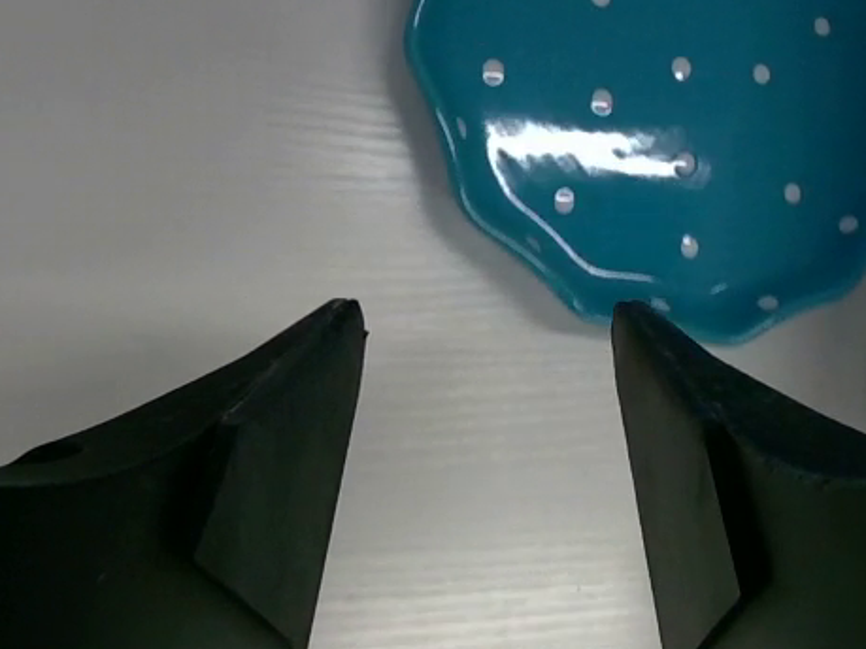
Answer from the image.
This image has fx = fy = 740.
**Question:** Sideways distance, fingertips to the blue white-dotted scalloped plate near (x=678, y=53), in cm? Roughly is fine.
**Answer:** 6 centimeters right

